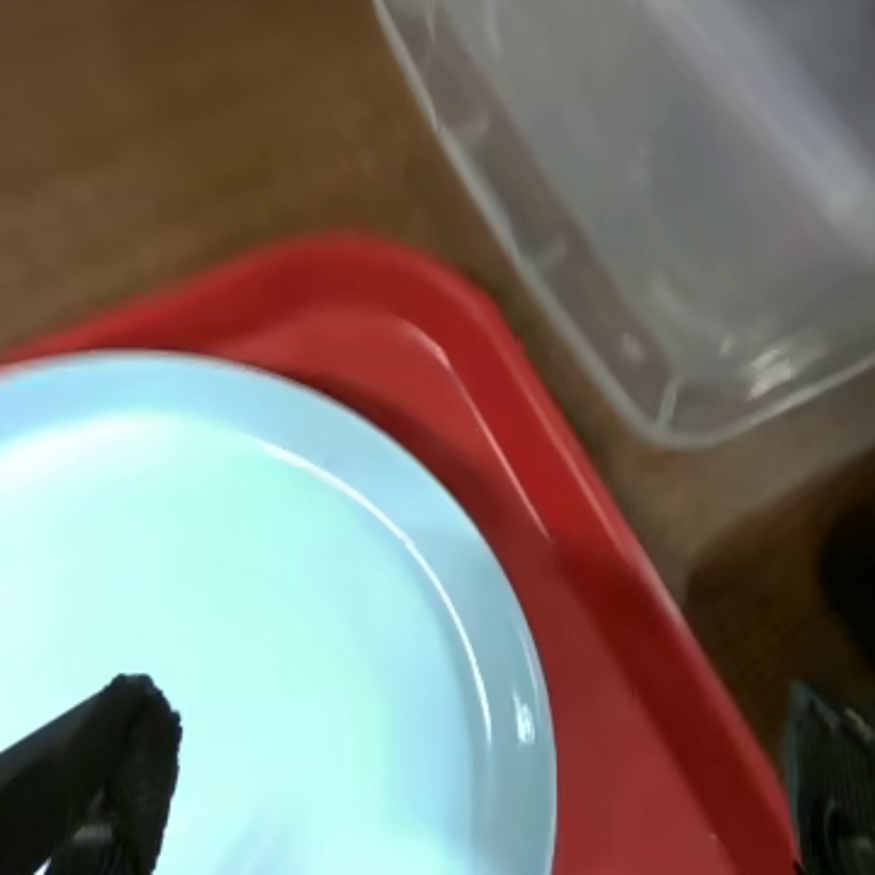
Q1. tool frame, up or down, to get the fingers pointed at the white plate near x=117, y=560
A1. down

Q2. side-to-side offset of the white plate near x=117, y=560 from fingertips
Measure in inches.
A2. left 3.3

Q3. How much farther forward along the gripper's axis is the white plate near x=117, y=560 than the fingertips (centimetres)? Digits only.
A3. 8.3

